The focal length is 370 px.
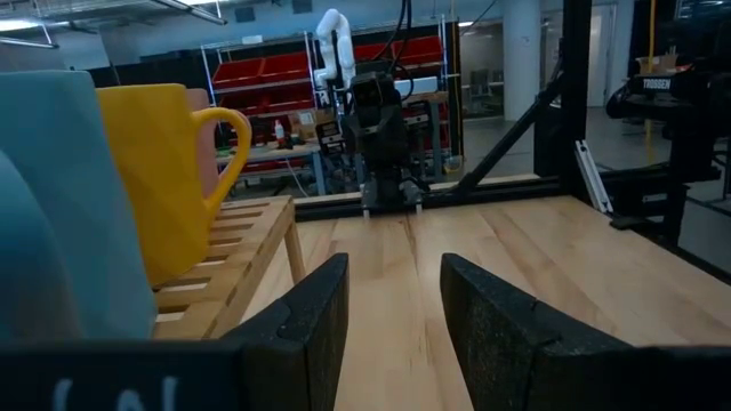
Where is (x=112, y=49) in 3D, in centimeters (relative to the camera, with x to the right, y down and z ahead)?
(-305.7, -191.0, 437.3)

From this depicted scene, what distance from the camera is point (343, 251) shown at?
614 millimetres

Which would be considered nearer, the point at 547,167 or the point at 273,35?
the point at 547,167

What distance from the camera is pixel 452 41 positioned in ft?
12.545

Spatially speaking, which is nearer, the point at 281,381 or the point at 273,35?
the point at 281,381

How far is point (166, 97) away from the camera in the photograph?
17.9 centimetres

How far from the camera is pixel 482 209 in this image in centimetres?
72.2

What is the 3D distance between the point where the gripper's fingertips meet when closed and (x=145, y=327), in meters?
0.105

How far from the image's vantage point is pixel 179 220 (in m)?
0.193

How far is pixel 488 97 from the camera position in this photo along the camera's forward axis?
507.0 cm

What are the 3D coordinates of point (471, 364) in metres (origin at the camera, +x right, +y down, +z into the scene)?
(0.024, 0.036, 0.085)

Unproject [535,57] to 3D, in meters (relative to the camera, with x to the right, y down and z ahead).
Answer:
(2.213, -2.009, 4.861)

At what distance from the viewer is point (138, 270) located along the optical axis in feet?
0.465

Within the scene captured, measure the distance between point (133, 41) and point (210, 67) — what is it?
117.2cm

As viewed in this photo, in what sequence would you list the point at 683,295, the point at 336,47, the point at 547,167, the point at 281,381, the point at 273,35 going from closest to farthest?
the point at 281,381 → the point at 683,295 → the point at 547,167 → the point at 336,47 → the point at 273,35

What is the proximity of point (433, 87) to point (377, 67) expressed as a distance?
2.119m

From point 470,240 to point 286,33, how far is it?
4.407m

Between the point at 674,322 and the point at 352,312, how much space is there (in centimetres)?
33.1

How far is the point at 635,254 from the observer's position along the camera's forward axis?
1.614ft

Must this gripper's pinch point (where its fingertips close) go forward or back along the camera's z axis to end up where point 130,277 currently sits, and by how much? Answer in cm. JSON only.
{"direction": "forward", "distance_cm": 2.6}

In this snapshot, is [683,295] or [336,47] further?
[336,47]

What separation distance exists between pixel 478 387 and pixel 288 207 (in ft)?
0.840

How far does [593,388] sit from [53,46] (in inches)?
239.41

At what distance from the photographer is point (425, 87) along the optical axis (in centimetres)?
261.4

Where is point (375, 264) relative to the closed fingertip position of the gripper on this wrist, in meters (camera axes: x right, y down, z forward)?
(0.001, 0.063, 0.445)

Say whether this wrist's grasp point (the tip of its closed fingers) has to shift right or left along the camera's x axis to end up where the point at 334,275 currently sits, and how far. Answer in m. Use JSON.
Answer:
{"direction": "left", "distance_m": 0.018}

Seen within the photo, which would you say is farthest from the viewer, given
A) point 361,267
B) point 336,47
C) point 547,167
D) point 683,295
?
point 336,47
